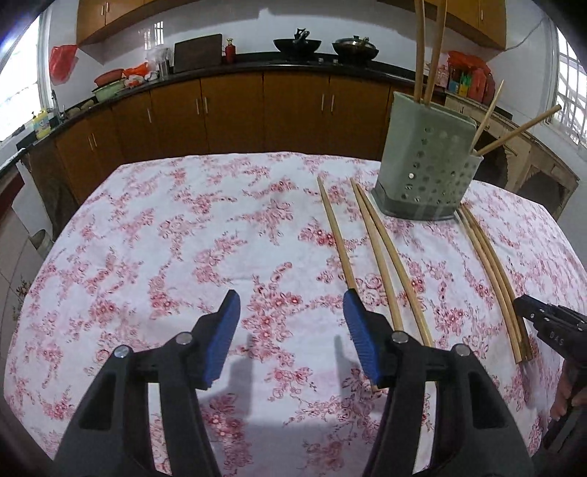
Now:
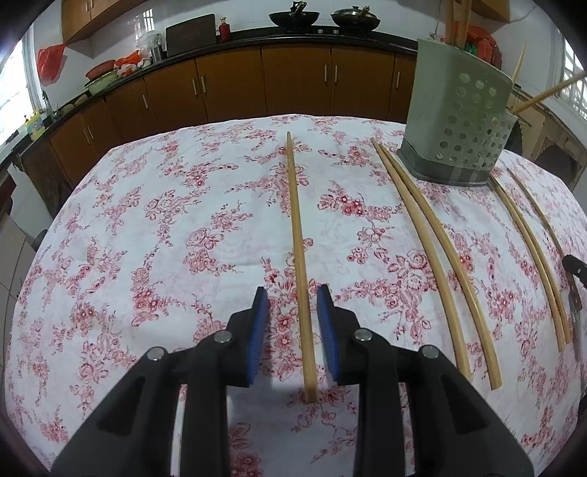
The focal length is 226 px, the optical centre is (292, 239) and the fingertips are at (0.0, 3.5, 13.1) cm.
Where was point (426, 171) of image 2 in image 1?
[394, 209]
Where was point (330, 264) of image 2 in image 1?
[303, 282]
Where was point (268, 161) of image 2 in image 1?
[261, 197]
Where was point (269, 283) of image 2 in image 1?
[257, 293]
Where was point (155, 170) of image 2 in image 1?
[166, 194]
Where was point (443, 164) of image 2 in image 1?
[408, 202]
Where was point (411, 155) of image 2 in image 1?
[382, 194]
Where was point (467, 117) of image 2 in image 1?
[430, 163]
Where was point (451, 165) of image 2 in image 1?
[415, 203]
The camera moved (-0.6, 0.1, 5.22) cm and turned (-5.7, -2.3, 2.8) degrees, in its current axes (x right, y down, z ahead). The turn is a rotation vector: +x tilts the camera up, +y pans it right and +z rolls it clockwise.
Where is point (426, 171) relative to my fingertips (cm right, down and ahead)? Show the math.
In image 1: (394, 209)
Lens distortion: too large to triangulate
Depth ≈ 19.8 cm
Right of the camera ≈ 14.0 cm
Down from the camera ≈ -7.1 cm
Offset = (right, down, depth) - fingertips = (14.0, -7.1, 19.8) - (0.0, 3.5, 13.1) = (14.0, -10.6, 6.7) cm
Is that point where the fingertips would close? no
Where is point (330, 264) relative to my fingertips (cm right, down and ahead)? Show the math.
In image 1: (303, 282)
Lens distortion: small
Without the rotation = (303, 282) rotated by (5.7, 2.3, -2.8) degrees = (313, 258)
Shift in x = 313 - 330 = -17 px
Pixels from centre = 313 - 292 = 21 px
Depth = (focal length × move right - pixels from centre × move ahead) / shift = (226 × (-0.6) - 21 × 5.22) / (-17) = (-135.6 - 109.62) / (-17) = -245.22 / (-17) = 14.4 cm
Right of the camera = (x - centre x) × depth / focal length = (330 - 292) × 14.4 / 226 = 2.4 cm
Down from the camera = (y - centre y) × depth / focal length = (264 - 239) × 14.4 / 226 = 1.6 cm
Offset = (right, down, depth) - fingertips = (2.4, 1.6, 14.4) - (0.0, 3.5, 13.1) = (2.4, -1.9, 1.3) cm
Is that point where the fingertips would close? no
